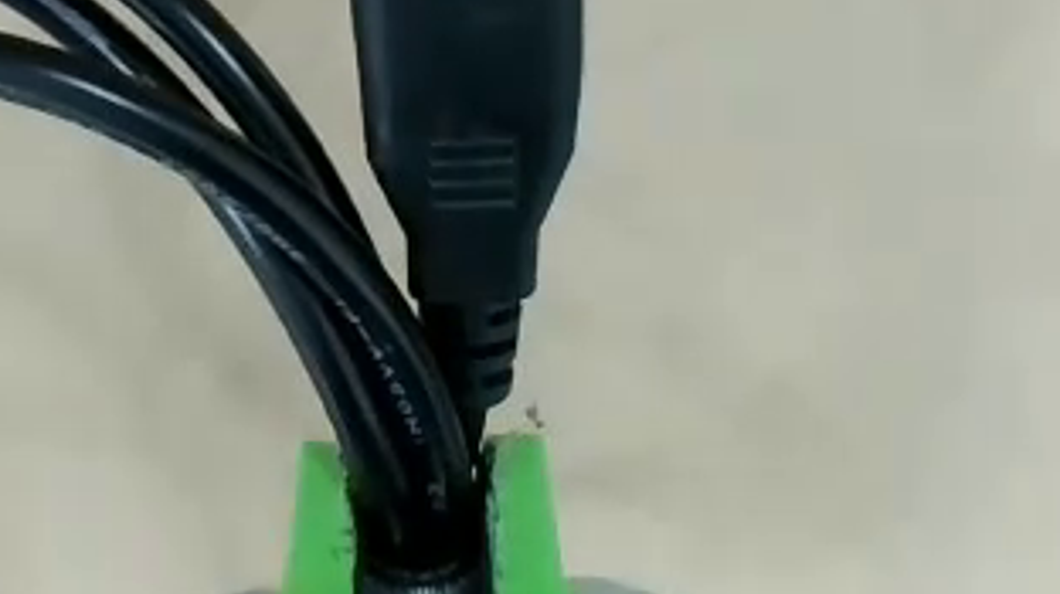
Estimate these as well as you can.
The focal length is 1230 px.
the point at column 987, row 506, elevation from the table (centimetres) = 0.0
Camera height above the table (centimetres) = 24.8
